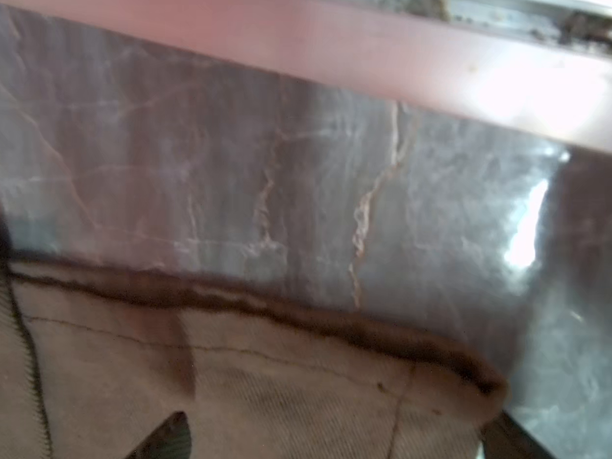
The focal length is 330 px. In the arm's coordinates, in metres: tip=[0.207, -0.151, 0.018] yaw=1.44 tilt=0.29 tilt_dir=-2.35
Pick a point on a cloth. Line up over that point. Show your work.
Cloth: pixel (32, 366)
Going straight down, the gripper lands at: (332, 417)
Error right in the picture ≈ -0.112 m
Error up in the picture ≈ 0.000 m
Picture right, in the arm's axes = (cos(yaw), sin(yaw)) = (cos(1.44), sin(1.44)) = (0.130, 0.991)
Picture up, in the arm's axes = (-sin(yaw), cos(yaw)) = (-0.991, 0.130)
Move = error right × picture right + error up × picture up = -0.112 × (0.130, 0.991) + 0.000 × (-0.991, 0.130) = (-0.015, -0.111) m
Goal = tip + move = (0.207, -0.151) + (-0.015, -0.111) = (0.192, -0.262) m
Length of the move = √((-0.015)² + (-0.111)²) = 0.112 m
Lined up already (within 0.02 m)? 0.112 ≥ 0.02, so no
